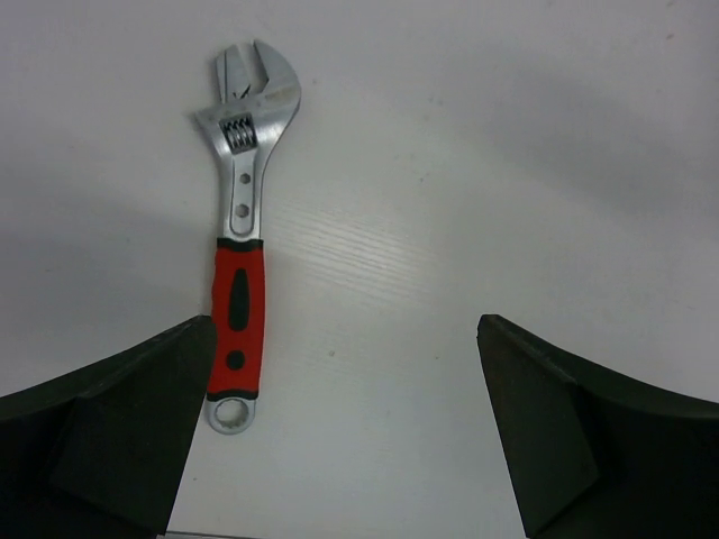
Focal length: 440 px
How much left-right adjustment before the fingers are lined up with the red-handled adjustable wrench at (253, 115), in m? 0.061 m to the left
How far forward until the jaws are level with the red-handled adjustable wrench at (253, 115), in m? about 0.164 m
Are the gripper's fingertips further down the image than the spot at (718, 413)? no
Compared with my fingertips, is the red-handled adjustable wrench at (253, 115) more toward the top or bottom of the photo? top
